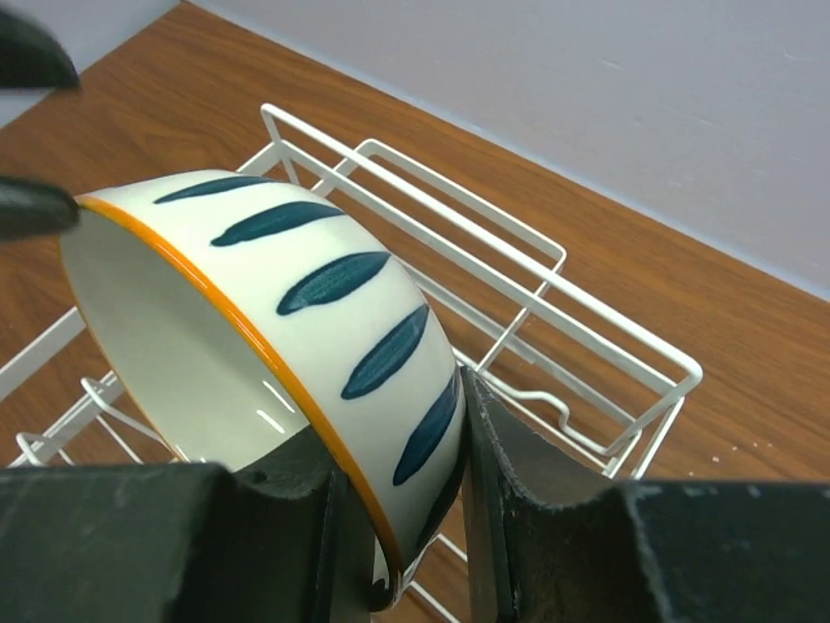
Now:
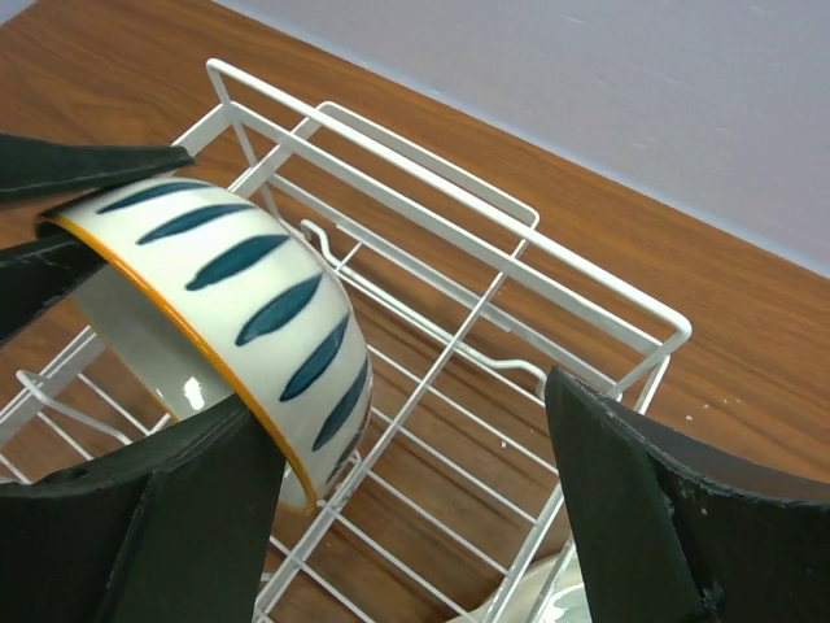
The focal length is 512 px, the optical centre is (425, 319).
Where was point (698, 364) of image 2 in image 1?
[728, 404]
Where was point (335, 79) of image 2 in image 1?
[381, 114]
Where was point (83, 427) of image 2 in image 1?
[135, 433]
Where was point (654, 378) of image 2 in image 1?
[668, 417]
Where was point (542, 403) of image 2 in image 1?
[565, 435]
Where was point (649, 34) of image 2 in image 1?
[683, 79]
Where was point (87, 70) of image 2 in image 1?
[159, 105]
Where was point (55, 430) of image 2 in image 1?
[110, 433]
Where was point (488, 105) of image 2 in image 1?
[526, 141]
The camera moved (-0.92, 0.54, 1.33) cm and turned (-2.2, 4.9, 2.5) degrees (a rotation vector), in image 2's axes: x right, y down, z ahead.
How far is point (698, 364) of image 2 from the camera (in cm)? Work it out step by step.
Same point in image 1: (728, 404)
Lens distortion: small
Corrected for the turn = (728, 404) rotated by (2.2, -4.9, -2.5) degrees = (673, 369)
Parallax in x = 673 - 698 = -25 px
Pixels from centre = 673 - 425 = 248 px
Depth = (focal length * move right - pixels from centre * move ahead) / parallax = (512 * (-0.92) - 248 * 1.33) / (-25) = (-471.04 - 329.84) / (-25) = -800.88 / (-25) = 32.0 cm
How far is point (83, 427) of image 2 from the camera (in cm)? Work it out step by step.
Same point in image 1: (135, 433)
Lens distortion: small
Corrected for the turn = (135, 433) rotated by (2.2, -4.9, -2.5) degrees = (82, 432)
Parallax in y = 432 - 427 = 5 px, too small to triangulate
Depth ≈ 31.2 cm
